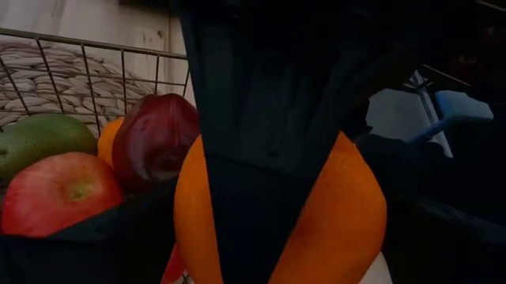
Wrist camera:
To grab the green fruit at column 39, row 142, should the gripper head right or left in the camera's view?
=> left
If the bright apple at column 54, row 189 were moved slightly leftward in the frame, would it get farther from the dark apple at column 154, row 142 in the image?
=> yes
Which side of the dark apple at column 154, row 142 do I nudge, left or right, so it ends up closer to the middle of the image?
=> left
In a top-to-bottom list of what's in the photo, would the bright apple at column 54, row 189 be placed ahead of the dark apple at column 154, row 142?
=> no
Suppose a check flags an error unless the green fruit at column 39, row 142 sits left of the gripper from the camera's view. Would the check pass?
=> yes
